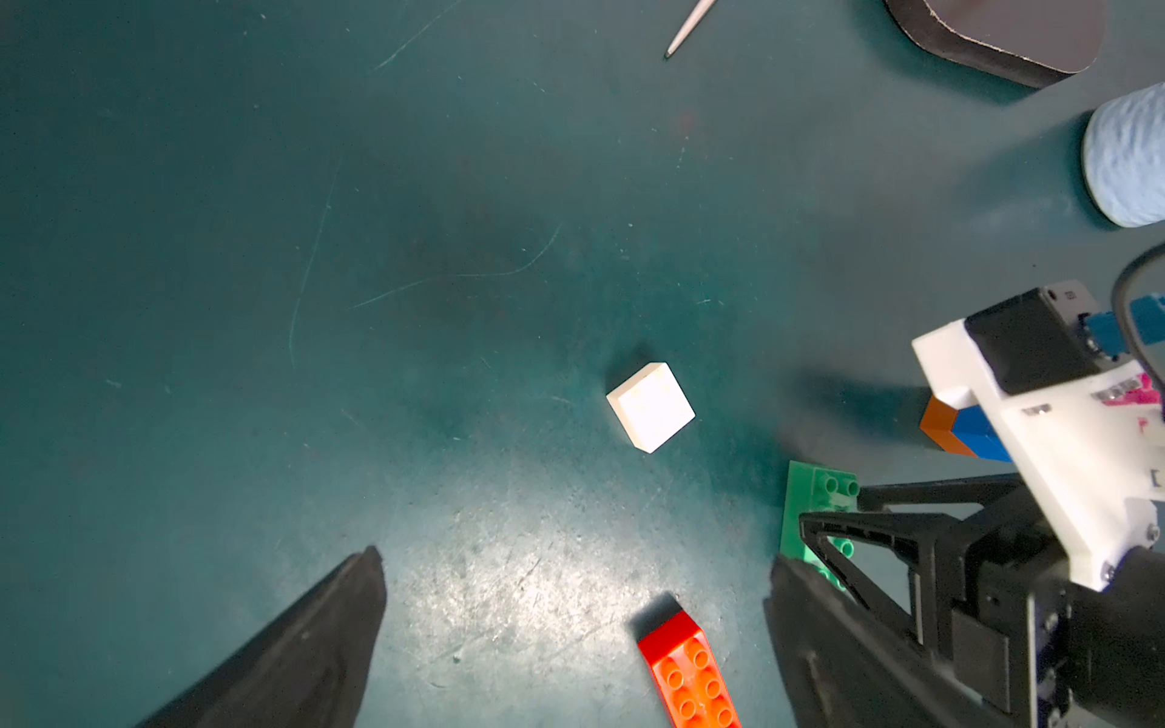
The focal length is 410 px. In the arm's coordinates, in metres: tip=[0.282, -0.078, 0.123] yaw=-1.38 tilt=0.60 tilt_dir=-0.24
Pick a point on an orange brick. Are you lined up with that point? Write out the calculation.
Orange brick: pixel (677, 653)
Where the gripper would land if lowered straight down: (516, 478)
Offset right in the picture ≈ 0.079 m
Offset up in the picture ≈ -0.082 m
Picture right, in the arm's axes = (cos(yaw), sin(yaw)) = (cos(-1.38), sin(-1.38)) = (0.190, -0.982)
Picture up, in the arm's axes = (-sin(yaw), cos(yaw)) = (0.982, 0.190)
Move = offset right × picture right + offset up × picture up = 0.079 × (0.190, -0.982) + (-0.082) × (0.982, 0.190) = (-0.066, -0.093) m
Target = tip + move = (0.282, -0.078) + (-0.066, -0.093) = (0.216, -0.171) m
Distance to move = √((-0.066)² + (-0.093)²) = 0.114 m
Lined up (within 0.02 m)? 0.114 ≥ 0.02, so no
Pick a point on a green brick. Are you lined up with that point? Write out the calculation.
Green brick: pixel (823, 489)
Where the gripper would land if lowered straight down: (516, 478)
Offset right in the picture ≈ 0.168 m
Offset up in the picture ≈ -0.011 m
Picture right, in the arm's axes = (cos(yaw), sin(yaw)) = (cos(-1.38), sin(-1.38)) = (0.190, -0.982)
Picture up, in the arm's axes = (-sin(yaw), cos(yaw)) = (0.982, 0.190)
Move = offset right × picture right + offset up × picture up = 0.168 × (0.190, -0.982) + (-0.011) × (0.982, 0.190) = (0.021, -0.167) m
Target = tip + move = (0.282, -0.078) + (0.021, -0.167) = (0.303, -0.245) m
Distance to move = √(0.021² + (-0.167)²) = 0.168 m
Lined up (within 0.02 m)? 0.168 ≥ 0.02, so no
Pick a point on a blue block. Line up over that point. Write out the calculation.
Blue block: pixel (972, 428)
Where the gripper would land if lowered straight down: (516, 478)
Offset right in the picture ≈ 0.273 m
Offset up in the picture ≈ 0.017 m
Picture right, in the arm's axes = (cos(yaw), sin(yaw)) = (cos(-1.38), sin(-1.38)) = (0.190, -0.982)
Picture up, in the arm's axes = (-sin(yaw), cos(yaw)) = (0.982, 0.190)
Move = offset right × picture right + offset up × picture up = 0.273 × (0.190, -0.982) + 0.017 × (0.982, 0.190) = (0.069, -0.265) m
Target = tip + move = (0.282, -0.078) + (0.069, -0.265) = (0.351, -0.343) m
Distance to move = √(0.069² + (-0.265)²) = 0.274 m
Already lined up (within 0.02 m)? 0.274 ≥ 0.02, so no
